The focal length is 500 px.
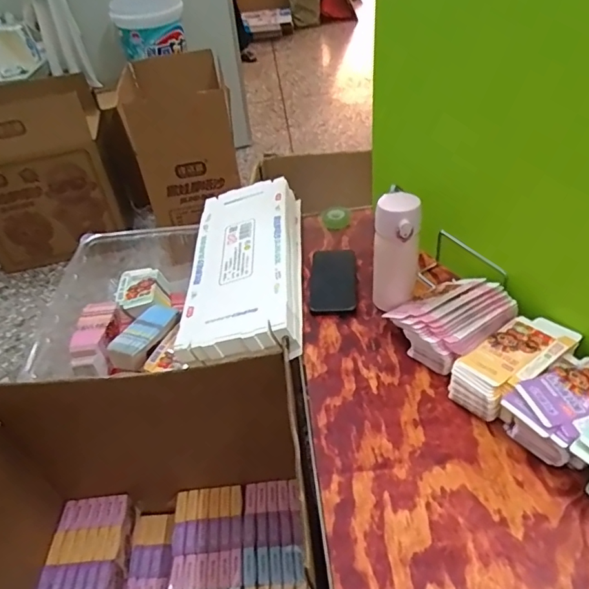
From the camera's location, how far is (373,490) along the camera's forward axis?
0.59 meters

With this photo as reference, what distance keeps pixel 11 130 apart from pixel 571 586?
2299 millimetres

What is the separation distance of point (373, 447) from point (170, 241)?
0.73 m

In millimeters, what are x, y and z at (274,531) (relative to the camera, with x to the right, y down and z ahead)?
(-40, 476, 1002)

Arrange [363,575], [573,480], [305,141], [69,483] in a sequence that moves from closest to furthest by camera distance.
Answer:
[363,575], [573,480], [69,483], [305,141]

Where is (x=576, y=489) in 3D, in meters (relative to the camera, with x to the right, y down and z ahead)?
(0.323, 0.224, 0.571)

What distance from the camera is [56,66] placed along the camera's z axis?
1931 mm

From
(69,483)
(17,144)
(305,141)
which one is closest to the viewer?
(69,483)

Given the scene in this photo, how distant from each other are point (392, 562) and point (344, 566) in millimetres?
51

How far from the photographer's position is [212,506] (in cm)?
106.0

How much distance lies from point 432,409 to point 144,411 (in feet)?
1.62

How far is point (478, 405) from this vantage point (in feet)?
2.11

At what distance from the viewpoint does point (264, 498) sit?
104.8 centimetres

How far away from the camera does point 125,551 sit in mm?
1045

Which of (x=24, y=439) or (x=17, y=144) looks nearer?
(x=24, y=439)

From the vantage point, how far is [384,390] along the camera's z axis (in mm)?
700

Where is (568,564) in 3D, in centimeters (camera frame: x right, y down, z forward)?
(28.2, 27.8, 51.3)

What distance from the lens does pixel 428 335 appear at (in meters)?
0.70

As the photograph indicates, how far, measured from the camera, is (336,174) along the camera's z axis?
1.40 meters

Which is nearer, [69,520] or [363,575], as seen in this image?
[363,575]

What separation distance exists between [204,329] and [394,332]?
30.2 centimetres

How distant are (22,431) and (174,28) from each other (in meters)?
1.61

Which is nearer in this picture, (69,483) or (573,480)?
(573,480)
